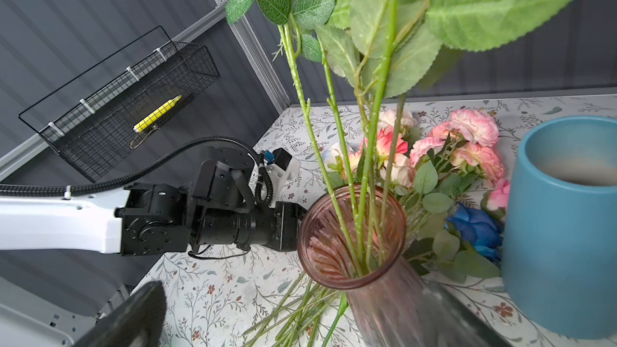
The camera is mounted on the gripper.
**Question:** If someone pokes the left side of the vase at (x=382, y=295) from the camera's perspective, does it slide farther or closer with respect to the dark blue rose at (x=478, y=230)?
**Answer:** closer

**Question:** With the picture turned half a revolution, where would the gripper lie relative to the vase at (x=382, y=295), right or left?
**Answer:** right

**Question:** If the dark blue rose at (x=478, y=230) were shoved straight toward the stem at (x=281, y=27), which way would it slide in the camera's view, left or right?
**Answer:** left

